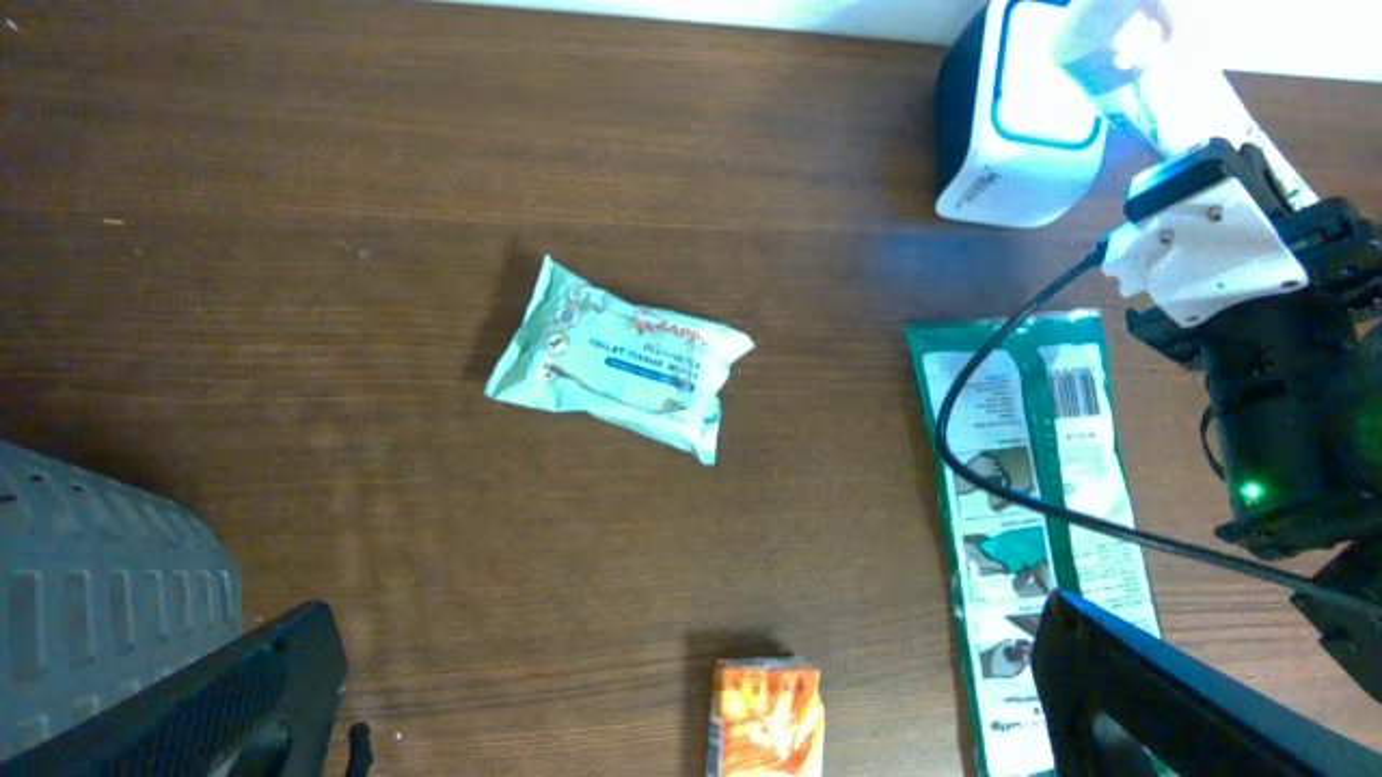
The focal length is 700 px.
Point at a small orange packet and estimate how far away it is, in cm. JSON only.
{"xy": [765, 704], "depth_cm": 35.9}
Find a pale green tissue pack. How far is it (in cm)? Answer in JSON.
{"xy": [627, 363], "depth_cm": 36.9}
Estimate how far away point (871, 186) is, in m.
0.465
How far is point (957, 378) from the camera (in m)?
0.422
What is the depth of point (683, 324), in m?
0.381
